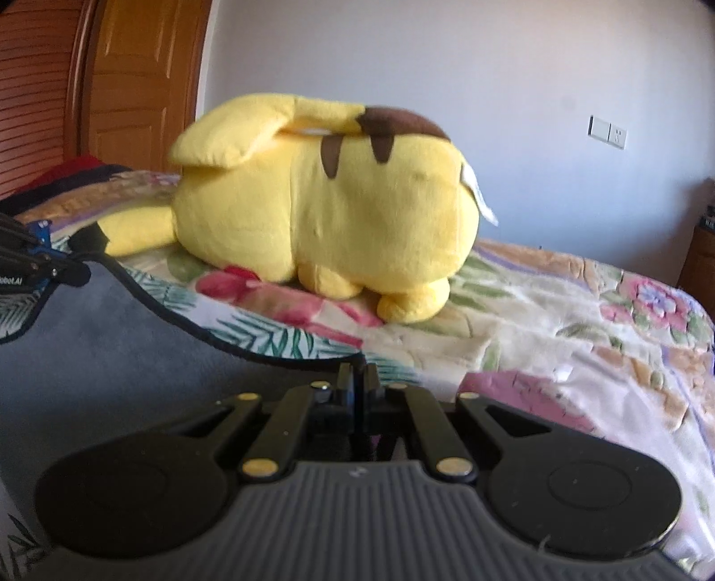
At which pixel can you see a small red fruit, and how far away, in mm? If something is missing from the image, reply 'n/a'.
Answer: n/a
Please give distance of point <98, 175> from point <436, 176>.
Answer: 750 millimeters
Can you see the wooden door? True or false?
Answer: true
